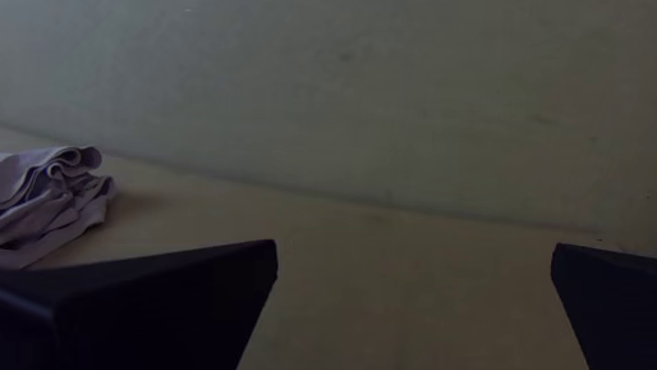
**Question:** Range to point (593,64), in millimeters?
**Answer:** 467 mm

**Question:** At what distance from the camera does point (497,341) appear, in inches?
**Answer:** 12.1 in

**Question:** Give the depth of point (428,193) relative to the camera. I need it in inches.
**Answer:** 22.3 in

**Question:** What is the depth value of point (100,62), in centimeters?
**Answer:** 64.8 cm

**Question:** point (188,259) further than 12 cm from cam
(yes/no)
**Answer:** No

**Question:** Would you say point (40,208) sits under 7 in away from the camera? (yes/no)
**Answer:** No

